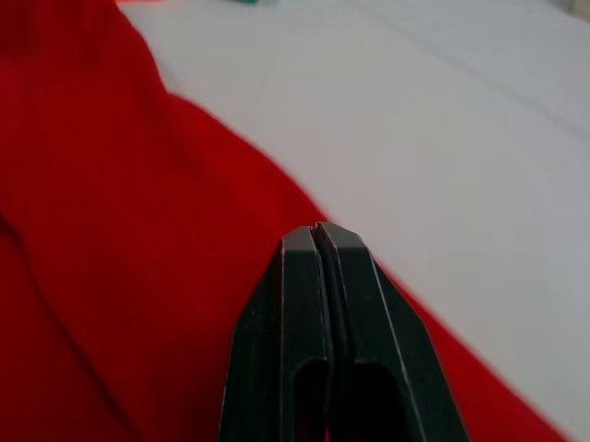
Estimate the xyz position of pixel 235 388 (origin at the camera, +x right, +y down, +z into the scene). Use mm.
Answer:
(-8, 23, 53)

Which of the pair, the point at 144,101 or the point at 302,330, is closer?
the point at 302,330

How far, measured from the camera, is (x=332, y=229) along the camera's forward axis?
0.085 m

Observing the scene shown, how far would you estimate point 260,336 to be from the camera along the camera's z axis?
0.060 m

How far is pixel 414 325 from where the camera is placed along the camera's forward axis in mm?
63

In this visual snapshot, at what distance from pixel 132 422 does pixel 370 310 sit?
6.5 centimetres

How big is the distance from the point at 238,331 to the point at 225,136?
0.144 meters

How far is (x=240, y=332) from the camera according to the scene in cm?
6.0

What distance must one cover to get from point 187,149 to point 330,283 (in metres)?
0.124

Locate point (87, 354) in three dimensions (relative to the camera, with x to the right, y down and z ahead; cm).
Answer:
(-5.5, 3.6, 10.2)

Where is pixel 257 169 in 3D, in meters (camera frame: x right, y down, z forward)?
(-0.017, -0.023, 0.171)

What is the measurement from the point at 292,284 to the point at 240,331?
0.012 metres

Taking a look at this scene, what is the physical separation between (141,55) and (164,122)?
0.211 feet

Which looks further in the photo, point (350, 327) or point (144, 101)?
point (144, 101)

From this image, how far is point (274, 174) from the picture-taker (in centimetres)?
17.1

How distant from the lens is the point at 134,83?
19.7 centimetres

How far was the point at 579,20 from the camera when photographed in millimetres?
435

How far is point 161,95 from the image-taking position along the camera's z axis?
197 millimetres

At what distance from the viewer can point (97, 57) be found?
206mm

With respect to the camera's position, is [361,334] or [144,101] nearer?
[361,334]

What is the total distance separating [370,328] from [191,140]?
0.142m
